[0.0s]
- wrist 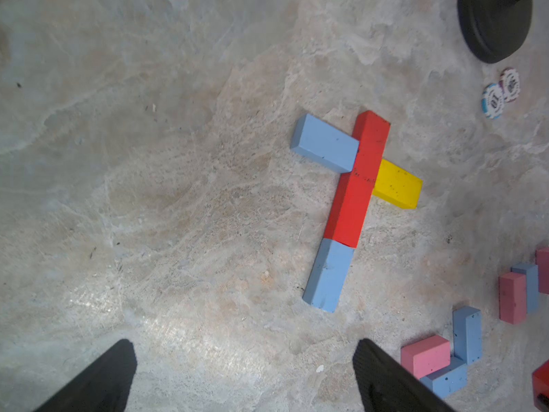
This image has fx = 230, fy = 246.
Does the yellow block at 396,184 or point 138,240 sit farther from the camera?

The farther one is the yellow block at 396,184.

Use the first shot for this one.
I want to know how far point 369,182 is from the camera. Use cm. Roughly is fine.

It's roughly 23 cm from the lens.

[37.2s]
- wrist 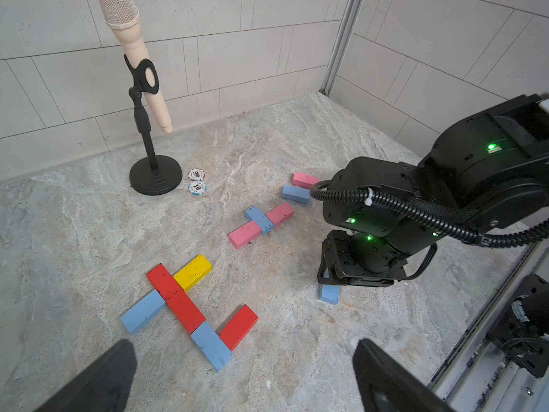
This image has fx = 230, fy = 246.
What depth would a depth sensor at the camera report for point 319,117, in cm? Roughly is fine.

About 79 cm.

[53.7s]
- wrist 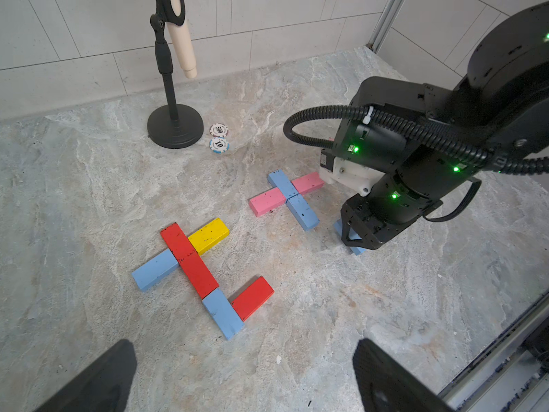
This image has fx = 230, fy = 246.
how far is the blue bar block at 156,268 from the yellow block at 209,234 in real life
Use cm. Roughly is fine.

Somewhere around 9 cm.

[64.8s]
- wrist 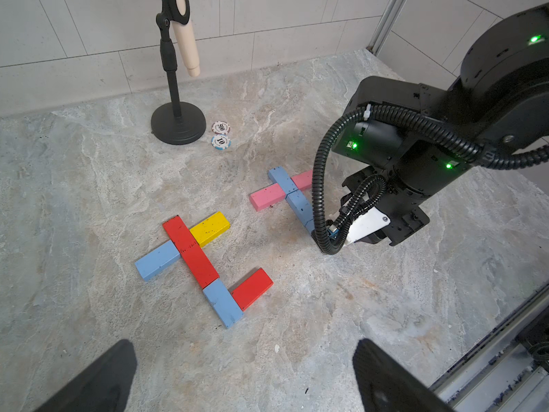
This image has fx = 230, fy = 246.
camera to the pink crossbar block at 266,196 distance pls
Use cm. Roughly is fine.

It's roughly 42 cm from the lens.

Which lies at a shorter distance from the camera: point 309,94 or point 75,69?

The nearer one is point 75,69.

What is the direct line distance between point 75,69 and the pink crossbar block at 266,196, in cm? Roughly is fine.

It comes to 48 cm.

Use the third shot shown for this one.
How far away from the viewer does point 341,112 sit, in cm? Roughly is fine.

22 cm or so.

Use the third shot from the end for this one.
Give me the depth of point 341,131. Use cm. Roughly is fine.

I'd estimate 76 cm.

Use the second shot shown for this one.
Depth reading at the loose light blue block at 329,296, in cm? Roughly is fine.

About 40 cm from the camera.

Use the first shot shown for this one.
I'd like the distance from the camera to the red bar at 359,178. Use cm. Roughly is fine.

Looks like 23 cm.

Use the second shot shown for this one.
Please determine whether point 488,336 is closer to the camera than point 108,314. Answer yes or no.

no

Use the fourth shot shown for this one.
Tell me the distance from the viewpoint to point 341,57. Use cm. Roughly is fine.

Its depth is about 77 cm.

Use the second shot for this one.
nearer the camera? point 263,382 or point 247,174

Point 263,382 is closer to the camera.

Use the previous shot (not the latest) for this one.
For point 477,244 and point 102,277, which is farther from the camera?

It would be point 477,244.

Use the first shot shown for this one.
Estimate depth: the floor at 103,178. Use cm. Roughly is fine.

Its depth is about 15 cm.

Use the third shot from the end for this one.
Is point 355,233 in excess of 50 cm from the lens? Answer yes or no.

no

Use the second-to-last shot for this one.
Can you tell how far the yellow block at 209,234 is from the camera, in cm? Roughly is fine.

35 cm from the camera.

